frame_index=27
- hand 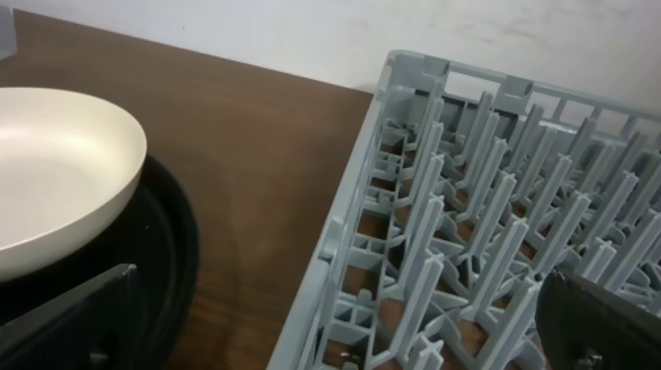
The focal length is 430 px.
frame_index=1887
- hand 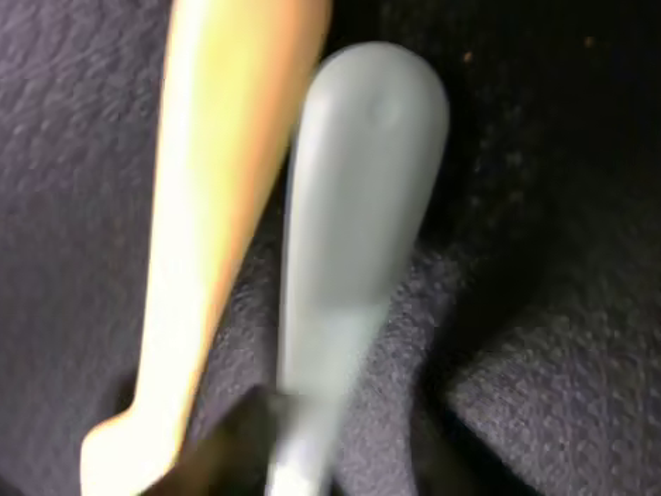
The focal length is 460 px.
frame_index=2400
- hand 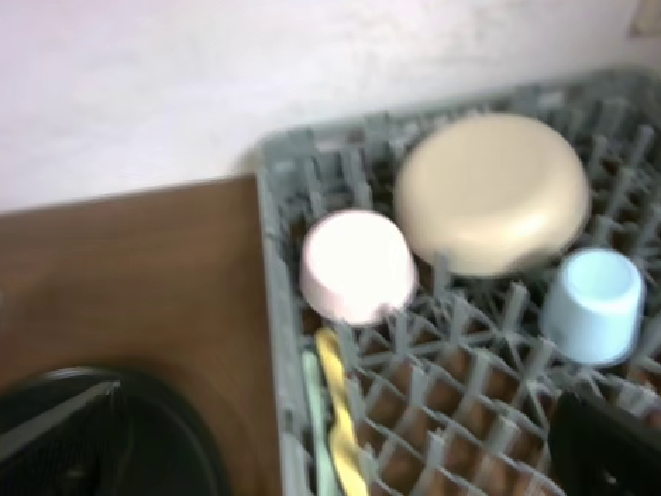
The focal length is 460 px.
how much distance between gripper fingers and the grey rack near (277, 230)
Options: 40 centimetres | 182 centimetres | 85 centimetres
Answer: 40 centimetres
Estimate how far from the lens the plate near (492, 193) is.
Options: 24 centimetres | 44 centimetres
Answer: 44 centimetres
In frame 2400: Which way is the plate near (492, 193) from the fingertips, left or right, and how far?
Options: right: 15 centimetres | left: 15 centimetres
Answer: right: 15 centimetres
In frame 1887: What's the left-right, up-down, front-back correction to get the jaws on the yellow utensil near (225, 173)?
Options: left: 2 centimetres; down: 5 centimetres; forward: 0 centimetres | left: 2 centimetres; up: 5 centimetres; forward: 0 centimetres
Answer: left: 2 centimetres; up: 5 centimetres; forward: 0 centimetres
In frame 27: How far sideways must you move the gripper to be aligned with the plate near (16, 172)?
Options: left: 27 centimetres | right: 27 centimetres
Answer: left: 27 centimetres
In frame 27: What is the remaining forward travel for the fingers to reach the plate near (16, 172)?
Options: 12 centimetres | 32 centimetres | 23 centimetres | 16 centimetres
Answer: 23 centimetres
